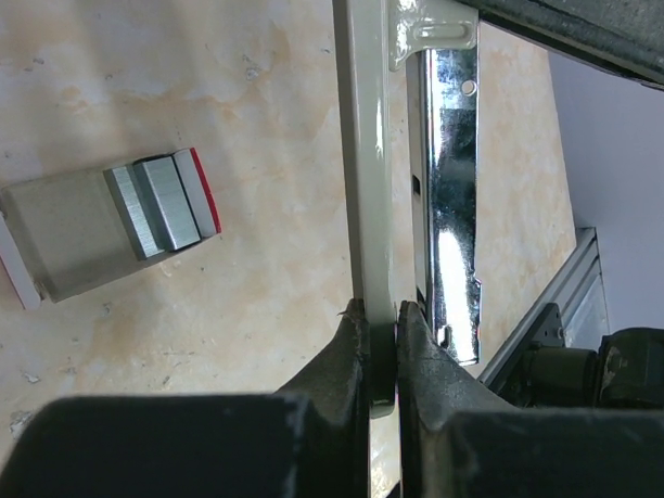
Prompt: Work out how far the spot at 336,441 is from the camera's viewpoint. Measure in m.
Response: 0.044 meters.

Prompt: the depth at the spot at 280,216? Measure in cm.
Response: 24.5 centimeters.

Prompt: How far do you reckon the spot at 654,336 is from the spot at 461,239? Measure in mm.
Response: 324 millimeters.

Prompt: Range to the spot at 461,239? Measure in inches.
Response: 5.1 inches.

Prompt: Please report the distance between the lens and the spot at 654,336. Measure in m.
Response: 0.349 meters.

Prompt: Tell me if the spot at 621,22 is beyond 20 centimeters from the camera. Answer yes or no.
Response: No.

